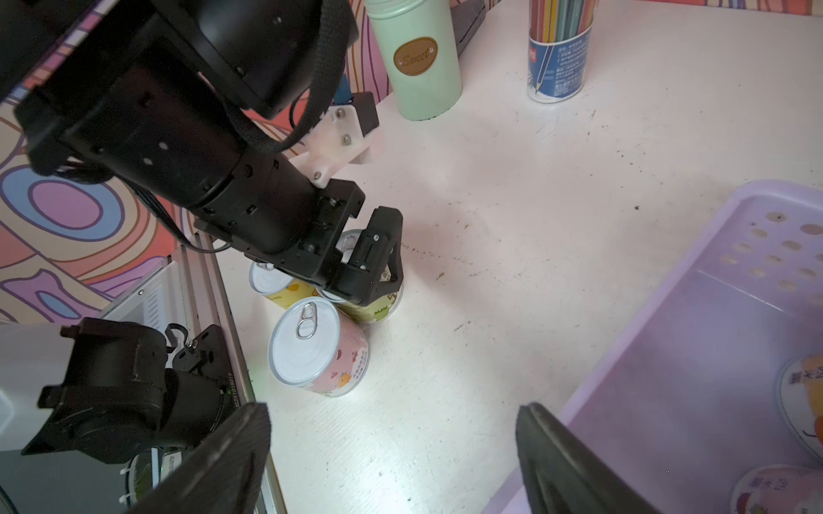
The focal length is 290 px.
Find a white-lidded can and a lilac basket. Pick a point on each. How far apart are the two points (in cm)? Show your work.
White-lidded can: at (318, 345), depth ≈ 24.9 cm
Lilac basket: at (673, 409), depth ≈ 20.0 cm
Difference across the image ≈ 26.1 cm
Depth difference = 24.9 − 20.0 = 4.9 cm
Total distance = √(difference across the image² + depth difference²) = √(26.1² + 4.9²) = 26.6 cm
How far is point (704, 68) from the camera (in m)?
0.33
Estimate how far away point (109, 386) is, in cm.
21.3
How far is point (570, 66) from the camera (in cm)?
34.0
